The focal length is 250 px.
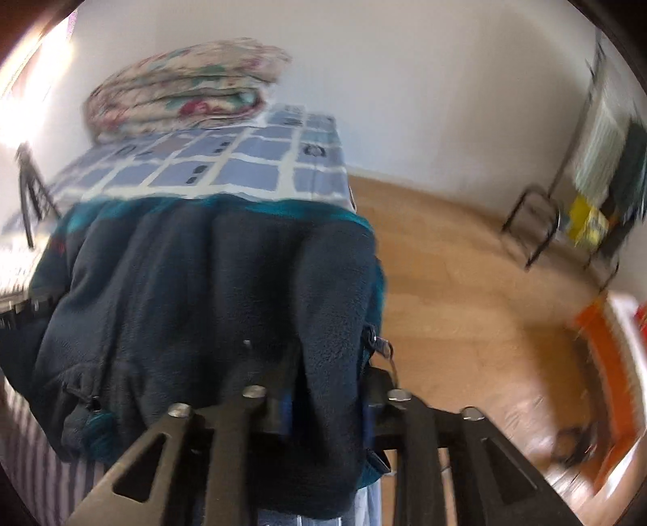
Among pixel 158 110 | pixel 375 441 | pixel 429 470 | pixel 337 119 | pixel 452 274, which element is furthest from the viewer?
pixel 337 119

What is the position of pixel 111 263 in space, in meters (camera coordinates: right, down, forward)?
(-0.136, -0.009, 0.124)

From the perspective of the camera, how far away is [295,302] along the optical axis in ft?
0.390

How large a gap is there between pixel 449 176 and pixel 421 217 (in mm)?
432

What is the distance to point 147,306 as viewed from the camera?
0.366 feet

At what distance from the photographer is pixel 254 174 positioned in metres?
0.402

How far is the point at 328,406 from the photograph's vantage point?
3.06 inches

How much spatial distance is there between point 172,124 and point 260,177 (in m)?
0.510

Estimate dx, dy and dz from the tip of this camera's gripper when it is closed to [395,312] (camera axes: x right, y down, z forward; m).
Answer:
(0.222, 0.063, 0.562)

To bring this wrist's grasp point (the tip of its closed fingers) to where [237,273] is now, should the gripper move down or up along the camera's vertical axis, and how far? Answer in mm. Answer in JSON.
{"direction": "up", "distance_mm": 39}

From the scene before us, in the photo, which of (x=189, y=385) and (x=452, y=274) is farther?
(x=452, y=274)

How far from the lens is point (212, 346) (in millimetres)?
112

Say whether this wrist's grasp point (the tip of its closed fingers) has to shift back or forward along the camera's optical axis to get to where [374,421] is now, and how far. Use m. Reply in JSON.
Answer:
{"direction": "back", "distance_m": 0.062}

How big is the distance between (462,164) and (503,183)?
33.3cm

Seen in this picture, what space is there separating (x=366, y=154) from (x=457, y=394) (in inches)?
46.45

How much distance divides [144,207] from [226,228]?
8.2 centimetres

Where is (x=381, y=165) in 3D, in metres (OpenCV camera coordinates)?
(0.346, -0.617, 1.244)

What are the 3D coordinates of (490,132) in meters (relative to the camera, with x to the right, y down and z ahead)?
(0.957, -0.803, 0.965)

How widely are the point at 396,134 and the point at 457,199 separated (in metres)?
0.586

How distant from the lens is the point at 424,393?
1.726ft

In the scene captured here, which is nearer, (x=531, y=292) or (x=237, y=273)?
(x=237, y=273)

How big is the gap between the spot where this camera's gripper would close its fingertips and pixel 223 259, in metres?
0.072

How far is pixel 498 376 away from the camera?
57.3cm

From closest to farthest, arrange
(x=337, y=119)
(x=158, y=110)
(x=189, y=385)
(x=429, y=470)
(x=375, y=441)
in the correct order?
1. (x=429, y=470)
2. (x=375, y=441)
3. (x=189, y=385)
4. (x=158, y=110)
5. (x=337, y=119)

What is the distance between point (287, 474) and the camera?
66 millimetres

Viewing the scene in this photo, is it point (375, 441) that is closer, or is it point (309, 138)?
point (375, 441)

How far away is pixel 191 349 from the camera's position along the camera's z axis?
10.9 cm
